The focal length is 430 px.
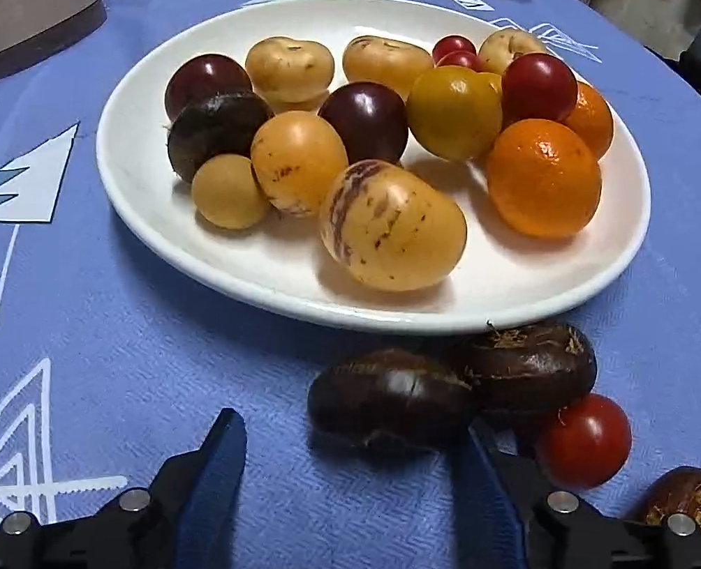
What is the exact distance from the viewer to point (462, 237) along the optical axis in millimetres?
124

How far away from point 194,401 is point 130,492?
55 mm

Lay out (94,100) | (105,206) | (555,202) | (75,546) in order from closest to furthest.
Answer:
(75,546), (555,202), (105,206), (94,100)

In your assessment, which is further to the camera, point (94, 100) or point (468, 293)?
point (94, 100)

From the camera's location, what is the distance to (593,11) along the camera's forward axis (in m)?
0.443

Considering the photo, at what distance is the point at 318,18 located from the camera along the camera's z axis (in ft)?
0.812

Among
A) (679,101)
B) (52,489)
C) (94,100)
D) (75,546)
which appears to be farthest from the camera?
(679,101)

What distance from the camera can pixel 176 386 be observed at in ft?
0.424

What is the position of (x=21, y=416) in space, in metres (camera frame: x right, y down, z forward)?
(-0.118, 0.046, 0.115)

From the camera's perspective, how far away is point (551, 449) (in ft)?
0.353

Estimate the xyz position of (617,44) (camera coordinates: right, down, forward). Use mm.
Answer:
(309, -285, 372)

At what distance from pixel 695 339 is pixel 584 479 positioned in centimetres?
10.7

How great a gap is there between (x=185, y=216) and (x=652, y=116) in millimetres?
353

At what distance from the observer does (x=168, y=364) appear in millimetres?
133

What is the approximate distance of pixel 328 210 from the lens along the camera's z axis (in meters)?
0.122

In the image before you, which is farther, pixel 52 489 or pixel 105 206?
pixel 105 206

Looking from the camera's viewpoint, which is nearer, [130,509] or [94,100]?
[130,509]

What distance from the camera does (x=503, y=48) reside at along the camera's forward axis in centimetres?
20.3

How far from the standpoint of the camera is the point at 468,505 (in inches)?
4.41

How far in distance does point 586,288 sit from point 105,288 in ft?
0.562

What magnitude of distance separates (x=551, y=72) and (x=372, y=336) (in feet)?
0.415

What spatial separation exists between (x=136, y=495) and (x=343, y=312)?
0.065m

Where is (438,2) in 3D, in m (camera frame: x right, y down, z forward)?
(0.089, -0.293, 0.369)
